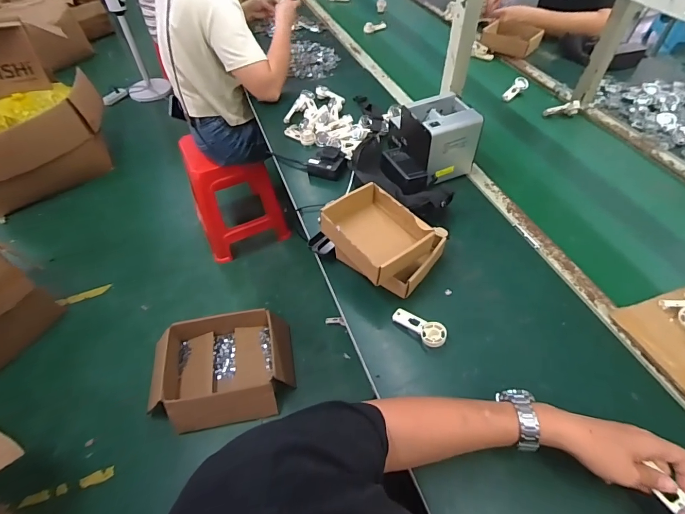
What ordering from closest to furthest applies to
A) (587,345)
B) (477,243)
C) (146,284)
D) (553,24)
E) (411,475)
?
1. (411,475)
2. (587,345)
3. (477,243)
4. (553,24)
5. (146,284)

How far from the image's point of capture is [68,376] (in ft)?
3.89

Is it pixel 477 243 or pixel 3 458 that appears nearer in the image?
pixel 477 243

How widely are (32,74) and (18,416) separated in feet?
5.52

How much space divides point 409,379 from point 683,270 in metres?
0.58

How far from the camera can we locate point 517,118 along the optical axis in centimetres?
107.0

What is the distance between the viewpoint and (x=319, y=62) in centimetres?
129.3

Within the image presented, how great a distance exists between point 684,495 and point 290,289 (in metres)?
1.28

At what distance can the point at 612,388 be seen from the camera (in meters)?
0.57

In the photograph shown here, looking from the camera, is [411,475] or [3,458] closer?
[411,475]

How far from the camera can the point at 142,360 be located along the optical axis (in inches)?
51.70

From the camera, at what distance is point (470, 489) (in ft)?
1.65

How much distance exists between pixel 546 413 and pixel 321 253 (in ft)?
1.46

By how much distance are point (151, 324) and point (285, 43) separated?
1.10 m

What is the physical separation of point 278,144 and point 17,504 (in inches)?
48.68

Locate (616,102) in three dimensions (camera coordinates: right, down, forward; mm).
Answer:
(772, -436, 1062)

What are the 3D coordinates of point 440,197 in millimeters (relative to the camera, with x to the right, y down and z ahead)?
(195, -119, 751)

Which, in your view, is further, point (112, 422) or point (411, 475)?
point (112, 422)

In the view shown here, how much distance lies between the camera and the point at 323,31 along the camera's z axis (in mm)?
1469

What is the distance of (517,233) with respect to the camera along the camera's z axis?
76.7cm

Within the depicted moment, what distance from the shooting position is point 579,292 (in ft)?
2.21

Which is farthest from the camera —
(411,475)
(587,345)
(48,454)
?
(48,454)

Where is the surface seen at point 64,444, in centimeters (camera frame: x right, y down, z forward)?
(-86.9, 58.6, 117.5)
